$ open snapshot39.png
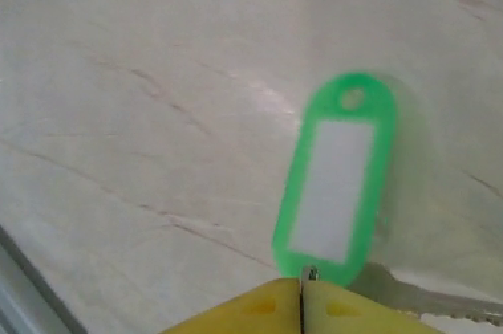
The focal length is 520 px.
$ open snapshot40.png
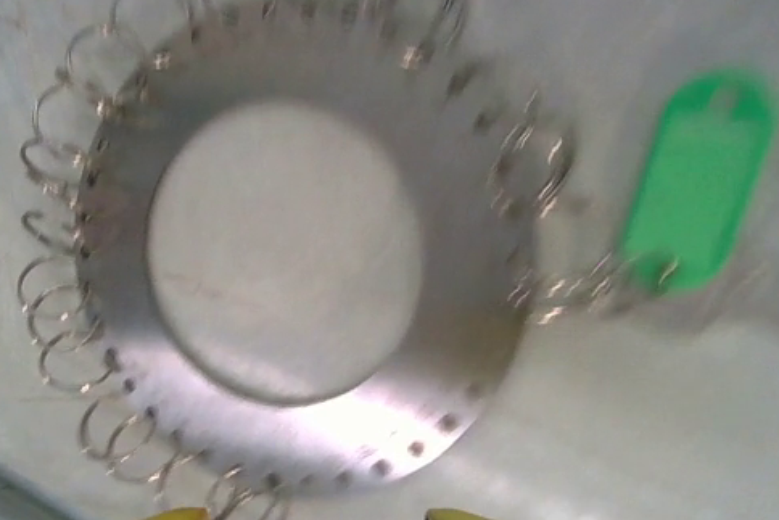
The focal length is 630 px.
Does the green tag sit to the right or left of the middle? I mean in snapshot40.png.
right
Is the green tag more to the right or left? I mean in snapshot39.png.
right
